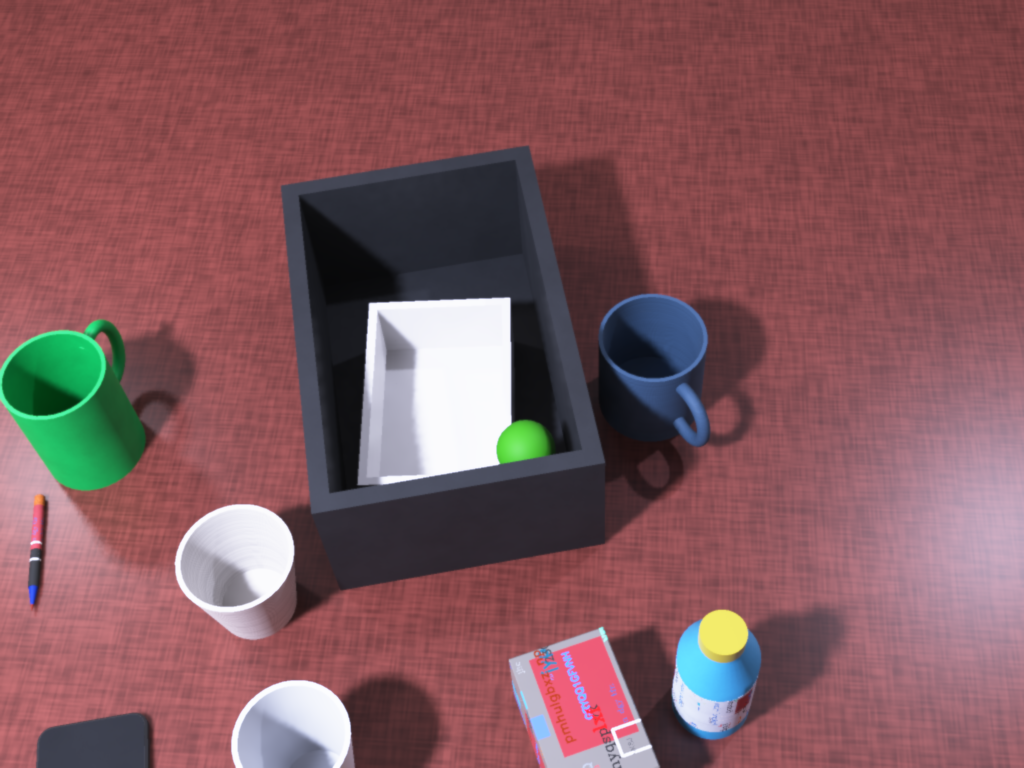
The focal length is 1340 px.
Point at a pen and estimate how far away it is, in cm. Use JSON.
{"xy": [36, 547], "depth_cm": 101.7}
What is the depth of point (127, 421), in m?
1.033
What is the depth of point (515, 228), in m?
1.128
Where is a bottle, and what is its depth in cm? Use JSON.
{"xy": [715, 675], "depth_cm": 83.8}
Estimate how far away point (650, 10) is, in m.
1.325
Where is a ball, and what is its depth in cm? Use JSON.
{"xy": [524, 442], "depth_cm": 93.9}
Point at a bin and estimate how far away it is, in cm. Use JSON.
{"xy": [435, 388], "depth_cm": 108.0}
